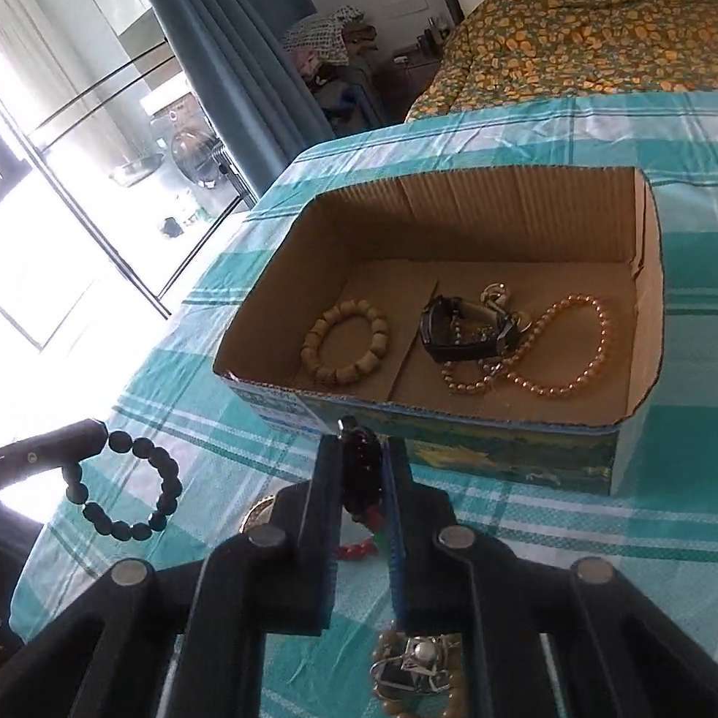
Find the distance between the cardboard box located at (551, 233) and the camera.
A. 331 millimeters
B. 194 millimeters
A

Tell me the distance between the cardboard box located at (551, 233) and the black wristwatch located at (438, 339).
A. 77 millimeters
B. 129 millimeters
B

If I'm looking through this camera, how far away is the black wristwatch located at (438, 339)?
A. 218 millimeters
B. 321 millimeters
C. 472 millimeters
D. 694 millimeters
B

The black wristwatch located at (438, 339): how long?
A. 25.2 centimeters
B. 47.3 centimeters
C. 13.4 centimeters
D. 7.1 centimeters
D

